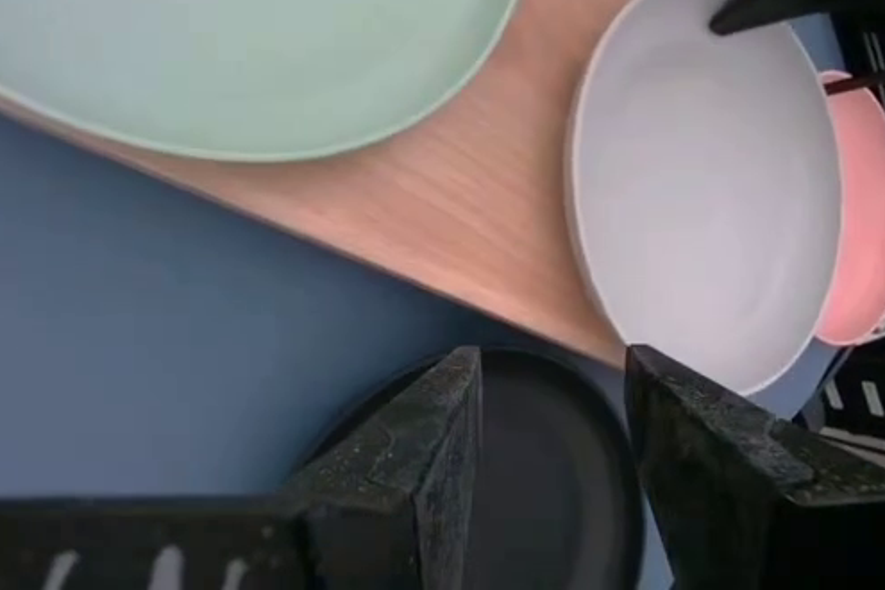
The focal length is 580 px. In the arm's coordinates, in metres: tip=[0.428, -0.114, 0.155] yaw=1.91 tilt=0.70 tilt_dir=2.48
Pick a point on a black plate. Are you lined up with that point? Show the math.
Black plate: pixel (522, 467)
Where the gripper would land, going straight down: (312, 322)
Gap right in the picture ≈ 0.103 m
Gap up in the picture ≈ -0.078 m
Picture right, in the arm's axes = (cos(yaw), sin(yaw)) = (cos(1.91), sin(1.91)) = (-0.333, 0.943)
Picture up, in the arm's axes = (-sin(yaw), cos(yaw)) = (-0.943, -0.333)
Move = gap right * picture right + gap up * picture up = 0.103 * (-0.333, 0.943) + (-0.078) * (-0.943, -0.333) = (0.039, 0.123) m
Target = tip + move = (0.428, -0.114) + (0.039, 0.123) = (0.467, 0.009) m
Distance to move = sqrt(0.039^2 + 0.123^2) = 0.129 m
Lined up (within 0.02 m)? 0.129 >= 0.02, so no
